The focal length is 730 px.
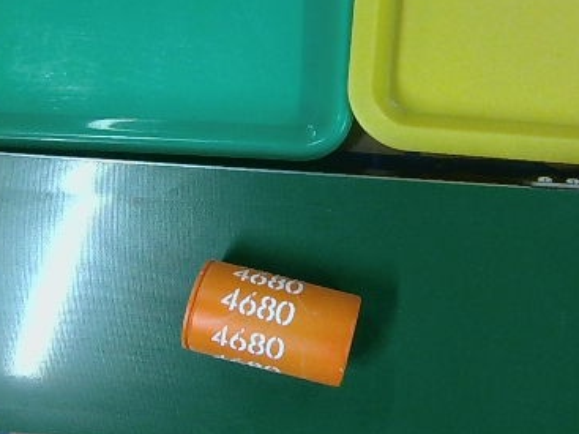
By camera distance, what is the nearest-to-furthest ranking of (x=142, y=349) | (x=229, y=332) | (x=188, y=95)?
(x=229, y=332) < (x=142, y=349) < (x=188, y=95)

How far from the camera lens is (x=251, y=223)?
395 mm

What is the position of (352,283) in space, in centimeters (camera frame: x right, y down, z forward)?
(3.4, 3.5, 39.1)

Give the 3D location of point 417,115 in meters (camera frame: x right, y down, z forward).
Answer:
(0.077, -0.061, 0.435)

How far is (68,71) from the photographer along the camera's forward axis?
46.4cm

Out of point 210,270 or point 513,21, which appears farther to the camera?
point 513,21

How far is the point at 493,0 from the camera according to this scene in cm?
43.0

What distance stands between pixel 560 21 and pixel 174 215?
0.254 m

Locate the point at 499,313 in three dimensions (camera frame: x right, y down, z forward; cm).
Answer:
(11.1, 5.1, 38.1)

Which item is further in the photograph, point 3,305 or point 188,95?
point 188,95

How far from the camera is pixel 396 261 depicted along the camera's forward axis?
0.386 metres

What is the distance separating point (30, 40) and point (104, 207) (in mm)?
136

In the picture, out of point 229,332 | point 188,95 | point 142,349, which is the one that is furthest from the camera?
point 188,95

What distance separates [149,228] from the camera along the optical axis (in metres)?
0.401

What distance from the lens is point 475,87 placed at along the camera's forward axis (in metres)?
0.436

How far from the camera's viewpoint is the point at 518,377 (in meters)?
0.383

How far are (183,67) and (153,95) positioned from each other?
26mm

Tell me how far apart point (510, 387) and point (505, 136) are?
5.48 inches

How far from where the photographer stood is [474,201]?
1.238 ft

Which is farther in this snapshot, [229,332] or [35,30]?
[35,30]

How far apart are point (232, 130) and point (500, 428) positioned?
0.229m

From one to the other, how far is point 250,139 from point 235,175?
5.0 cm

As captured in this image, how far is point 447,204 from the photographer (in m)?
0.379
